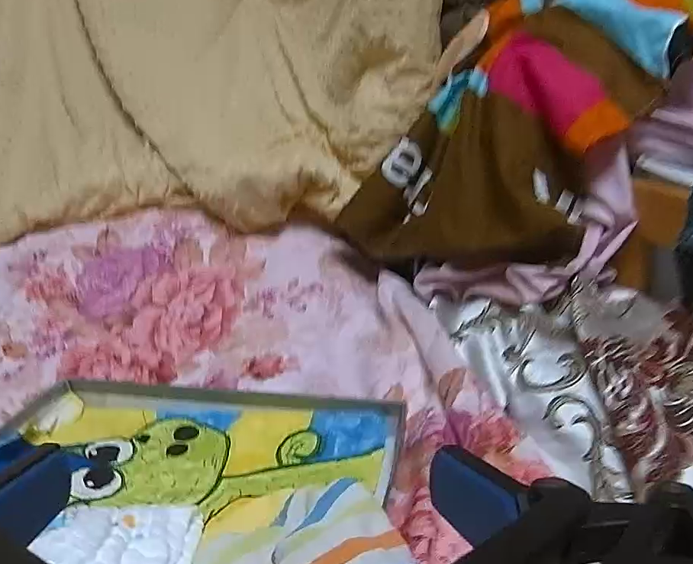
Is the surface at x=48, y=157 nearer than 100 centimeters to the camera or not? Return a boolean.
True
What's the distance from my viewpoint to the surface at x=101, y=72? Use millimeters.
897 millimeters.
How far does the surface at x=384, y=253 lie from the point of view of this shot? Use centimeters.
70.6 centimeters.
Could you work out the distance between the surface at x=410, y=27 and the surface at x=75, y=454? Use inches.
27.3 inches.
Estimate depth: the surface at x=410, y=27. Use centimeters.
75.4 centimeters.
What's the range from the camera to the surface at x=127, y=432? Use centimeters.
49.6 centimeters.
